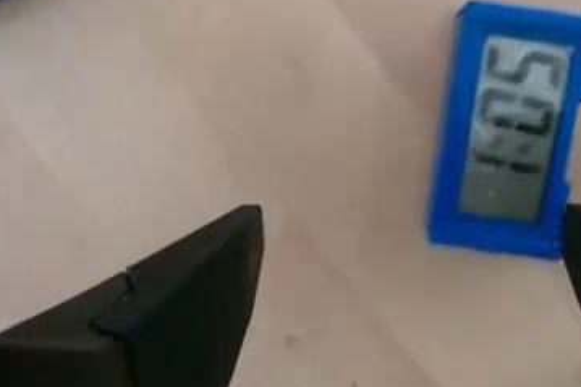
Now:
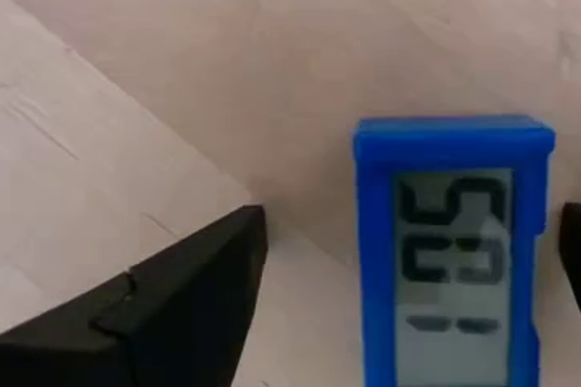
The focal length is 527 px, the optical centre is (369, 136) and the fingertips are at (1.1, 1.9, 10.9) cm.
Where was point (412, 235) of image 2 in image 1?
[489, 88]
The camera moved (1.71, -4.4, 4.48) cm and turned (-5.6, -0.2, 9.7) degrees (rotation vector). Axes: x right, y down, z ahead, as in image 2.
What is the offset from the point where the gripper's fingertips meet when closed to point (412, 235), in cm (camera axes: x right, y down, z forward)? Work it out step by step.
Same point in image 1: (489, 88)
Lens distortion: small
Corrected for the turn = (489, 88) rotated by (5.6, 0.2, -9.7) degrees = (478, 15)
Shift in y = 15 − 235 = -220 px
Pixels from centre = 15 − 136 = -121 px
Depth = (focal length × move down − pixels from centre × move ahead) / shift = (527 × (-4.4) − (-121) × 4.48) / (-220) = (-2318.8 − (-542.08)) / (-220) = -1776.72 / (-220) = 8.1 cm
Right of the camera = (x − centre x) × depth / focal length = (412 − 369) × 8.1 / 527 = 0.7 cm
Down from the camera = (y − centre y) × depth / focal length = (235 − 136) × 8.1 / 527 = 1.5 cm
Offset = (right, down, depth) − fingertips = (0.7, 1.5, 8.1) − (1.1, 1.9, 10.9) = (-0.4, -0.4, -2.8) cm
If I closed now, would that point be between the fingertips? maybe
